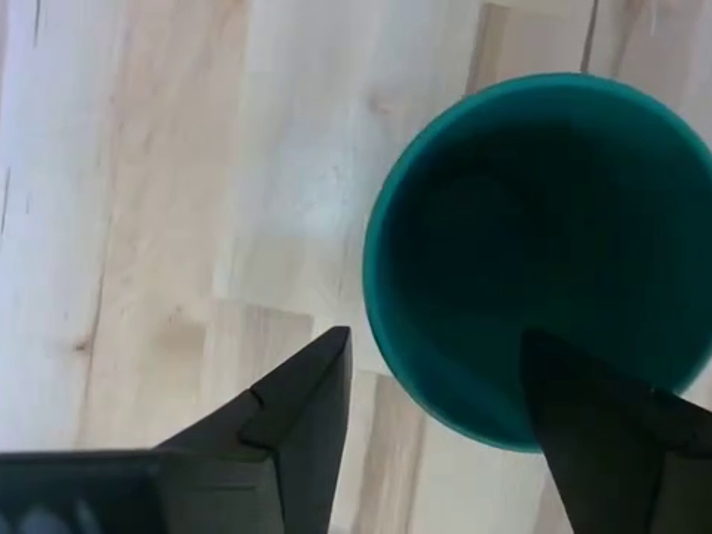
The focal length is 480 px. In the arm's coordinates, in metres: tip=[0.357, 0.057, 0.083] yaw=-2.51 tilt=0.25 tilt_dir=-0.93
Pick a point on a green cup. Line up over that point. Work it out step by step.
Green cup: pixel (515, 195)
Where the gripper would land: (429, 290)
Offset right in the image ≈ 0.032 m
Offset up in the image ≈ 0.037 m
Image right, in the arm's axes = (cos(yaw), sin(yaw)) = (cos(-2.51), sin(-2.51)) = (-0.807, -0.590)
Image up, in the arm's axes = (-sin(yaw), cos(yaw)) = (0.590, -0.807)
Move = offset right * image right + offset up * image up = 0.032 * (-0.807, -0.590) + 0.037 * (0.590, -0.807) = (-0.004, -0.049) m
Target = tip + move = (0.357, 0.057) + (-0.004, -0.049) = (0.353, 0.008) m
Distance to move = sqrt((-0.004)^2 + (-0.049)^2) = 0.049 m
Lined up to begin with (within 0.02 m)? 0.049 >= 0.02, so no
